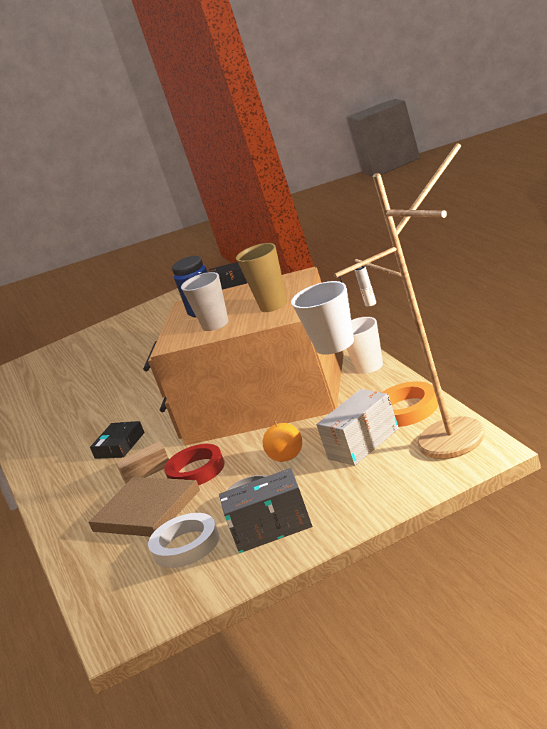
I'm checking: the cup located at [206, 300] further than 4.1 metres from the camera? Return JSON. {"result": false}
Can you tell how far the box located at [144, 505] is from the camera, in m? Return JSON. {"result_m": 2.07}
Out of the battery located at [365, 286] and point [206, 428], which one is the farther away? Return JSON. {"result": "point [206, 428]"}
Does point [491, 408] or point [321, 292] sit farther from the camera? Return JSON. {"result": "point [491, 408]"}
Need to know if point [167, 402] is further from the camera than point [160, 561]. Return JSON. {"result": true}
Camera-to-point [365, 703] range, in m? Return JSON. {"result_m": 2.40}
